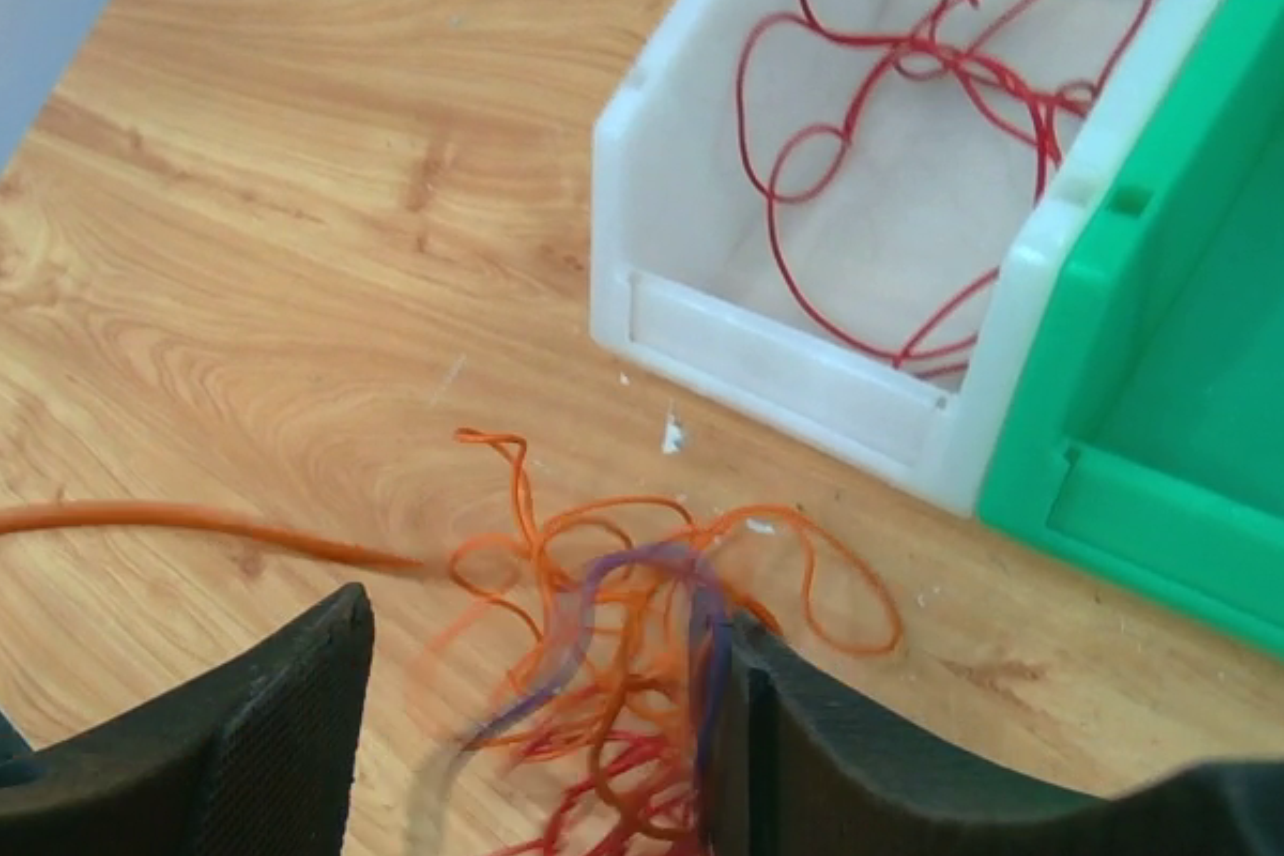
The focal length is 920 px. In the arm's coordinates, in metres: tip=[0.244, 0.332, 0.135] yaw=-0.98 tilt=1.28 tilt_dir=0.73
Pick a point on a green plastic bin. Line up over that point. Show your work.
Green plastic bin: at (1242, 456)
Going straight down, the gripper lands at: (743, 717)
Offset right in the picture ≈ 0.128 m
Offset up in the picture ≈ 0.053 m
Picture right, in the arm's axes = (cos(yaw), sin(yaw)) = (cos(-0.98), sin(-0.98)) = (0.557, -0.830)
Picture up, in the arm's axes = (-sin(yaw), cos(yaw)) = (0.830, 0.557)
Move = offset right × picture right + offset up × picture up = 0.128 × (0.557, -0.830) + 0.053 × (0.830, 0.557) = (0.115, -0.077) m
Goal = tip + move = (0.244, 0.332) + (0.115, -0.077) = (0.359, 0.255) m
Distance to move = √(0.115² + (-0.077)²) = 0.138 m
Lined up before moving (within 0.02 m)? 0.138 ≥ 0.02, so no
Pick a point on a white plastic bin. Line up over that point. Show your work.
White plastic bin: at (921, 219)
Going straight down, the gripper lands at: (743, 717)
Offset right in the picture ≈ 0.067 m
Offset up in the picture ≈ 0.141 m
Picture right, in the arm's axes = (cos(yaw), sin(yaw)) = (cos(-0.98), sin(-0.98)) = (0.557, -0.830)
Picture up, in the arm's axes = (-sin(yaw), cos(yaw)) = (0.830, 0.557)
Move = offset right × picture right + offset up × picture up = 0.067 × (0.557, -0.830) + 0.141 × (0.830, 0.557) = (0.154, 0.023) m
Goal = tip + move = (0.244, 0.332) + (0.154, 0.023) = (0.398, 0.355) m
Distance to move = √(0.154² + 0.023²) = 0.156 m
Lined up before moving (within 0.02 m)? 0.156 ≥ 0.02, so no
